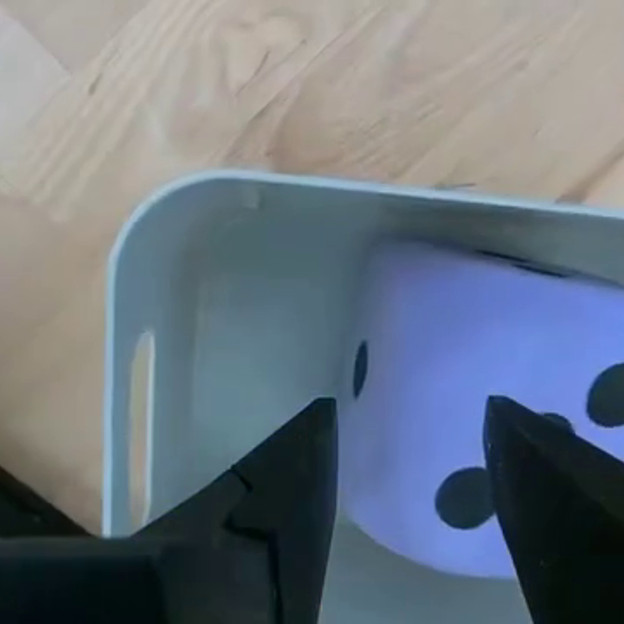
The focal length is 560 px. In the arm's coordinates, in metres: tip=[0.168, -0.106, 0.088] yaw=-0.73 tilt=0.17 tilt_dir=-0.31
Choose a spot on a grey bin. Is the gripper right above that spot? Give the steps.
Grey bin: pixel (195, 312)
Where the gripper would land: (383, 373)
Gap right in the picture ~ -0.051 m
Gap up in the picture ~ -0.004 m
Picture right, in the arm's axes = (cos(yaw), sin(yaw)) = (cos(-0.73), sin(-0.73)) = (0.745, -0.667)
Picture up, in the arm's axes = (-sin(yaw), cos(yaw)) = (0.667, 0.745)
Move = gap right * picture right + gap up * picture up = -0.051 * (0.745, -0.667) + (-0.004) * (0.667, 0.745) = (-0.041, 0.031) m
New position = tip + move = (0.168, -0.106) + (-0.041, 0.031) = (0.127, -0.075) m
Distance to move = sqrt((-0.041)**2 + 0.031**2) = 0.051 m
Lined up (within 0.02 m)? 0.051 >= 0.02, so no
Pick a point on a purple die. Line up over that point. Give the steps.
Purple die: pixel (503, 345)
Where the gripper would land: (383, 373)
Gap right in the picture ~ 0.025 m
Gap up in the picture ~ 0.008 m
Picture right, in the arm's axes = (cos(yaw), sin(yaw)) = (cos(-0.73), sin(-0.73)) = (0.745, -0.667)
Picture up, in the arm's axes = (-sin(yaw), cos(yaw)) = (0.667, 0.745)
Move = gap right * picture right + gap up * picture up = 0.025 * (0.745, -0.667) + 0.008 * (0.667, 0.745) = (0.024, -0.011) m
New position = tip + move = (0.168, -0.106) + (0.024, -0.011) = (0.192, -0.117) m
Distance to move = sqrt(0.024**2 + (-0.011)**2) = 0.026 m
Lined up before moving (within 0.02 m)? 0.026 >= 0.02, so no
